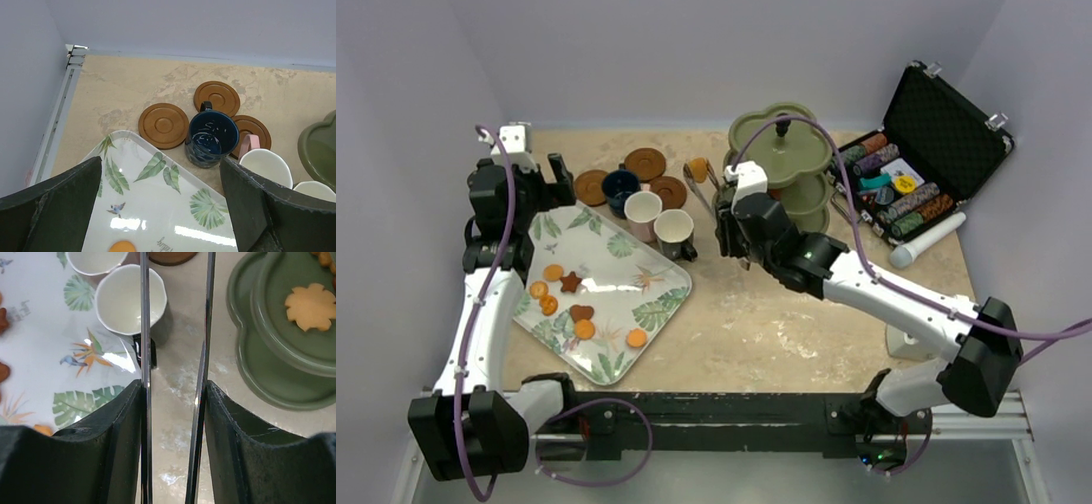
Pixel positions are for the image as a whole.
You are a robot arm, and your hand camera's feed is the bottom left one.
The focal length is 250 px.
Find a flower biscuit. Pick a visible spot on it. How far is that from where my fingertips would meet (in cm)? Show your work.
Where the fingertips would meet: at (174, 385), depth ≈ 14.9 cm
Flower biscuit: at (310, 306), depth ≈ 21.8 cm
Ahead = object depth - fingertip depth = 21.8 - 14.9 = 6.9 cm
Right of the fingertips ≈ 12.0 cm
Down from the fingertips ≈ -6.1 cm
Total distance = √(ahead² + right² + down²) = √(6.9² + 12.0² + (-6.1)²) = 15.1 cm
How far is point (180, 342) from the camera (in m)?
0.375
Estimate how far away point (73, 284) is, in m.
0.408
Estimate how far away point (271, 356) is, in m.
0.348
